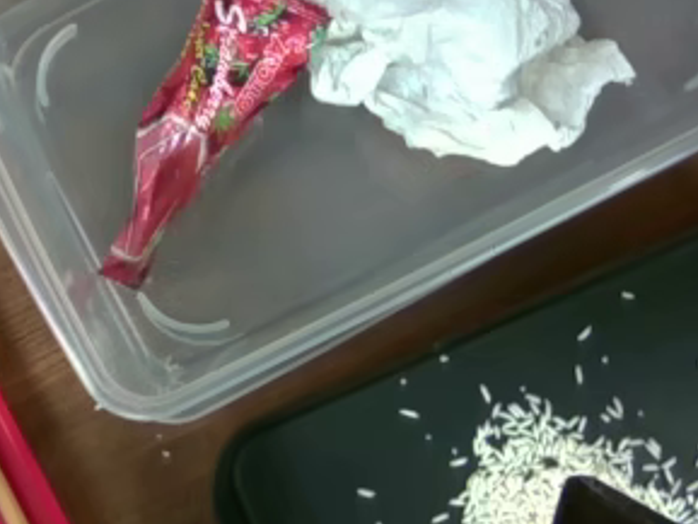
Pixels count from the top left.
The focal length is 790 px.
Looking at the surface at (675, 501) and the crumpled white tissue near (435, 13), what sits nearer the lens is the crumpled white tissue near (435, 13).
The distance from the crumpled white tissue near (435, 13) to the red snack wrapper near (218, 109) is 8.9 centimetres.
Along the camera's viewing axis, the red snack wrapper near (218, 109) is 30.9 centimetres out.
